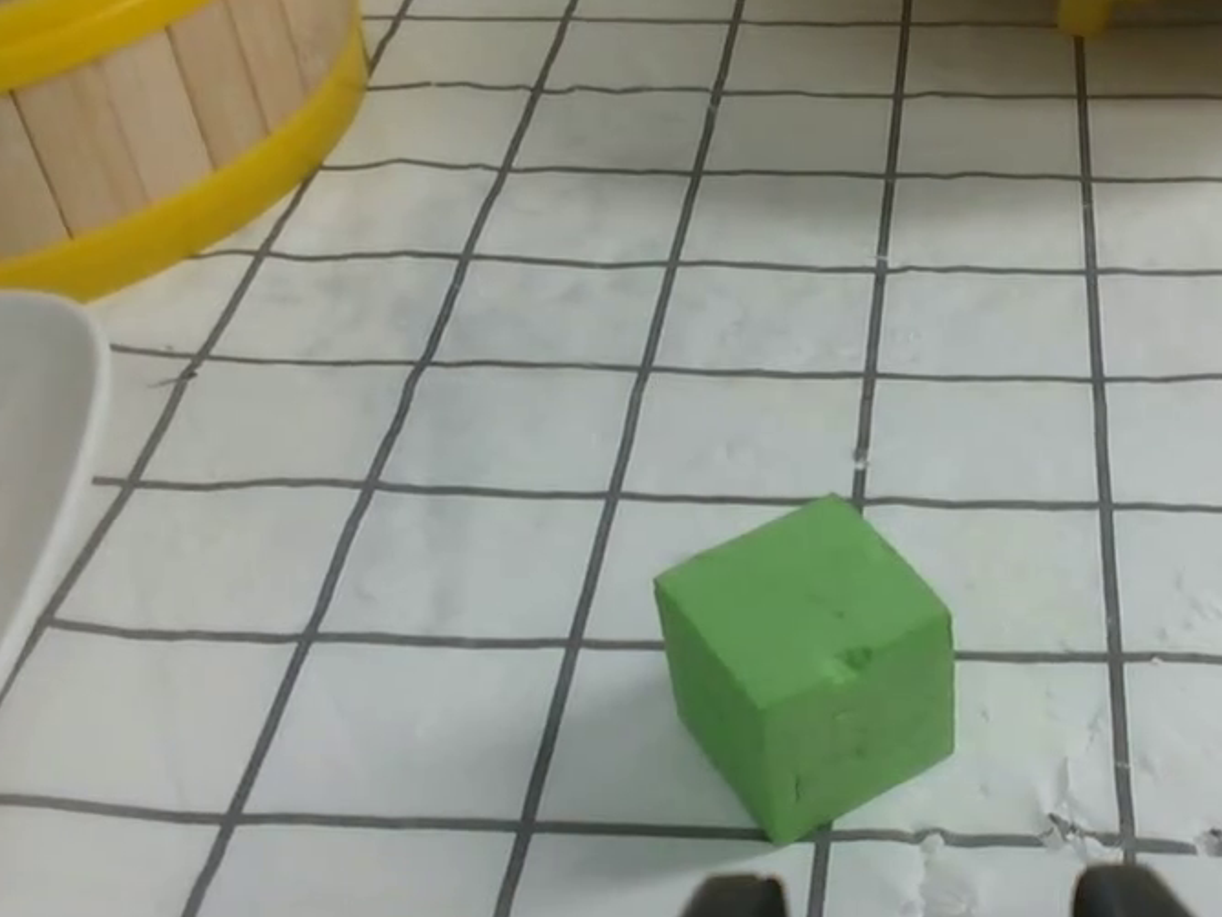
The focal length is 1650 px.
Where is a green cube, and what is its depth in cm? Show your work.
Location: (809, 665)
Endpoints: (741, 534), (886, 791)
Span in pixels = sqrt((886 - 741)**2 + (791 - 534)**2) = 295 px
Physical span ~ 4.4 cm
Depth = focal length * physical span / span in pixels = 1650 * 4.4 / 295 = 24.6 cm
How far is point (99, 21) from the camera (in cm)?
32.5
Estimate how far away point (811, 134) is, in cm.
39.5
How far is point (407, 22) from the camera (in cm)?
44.4
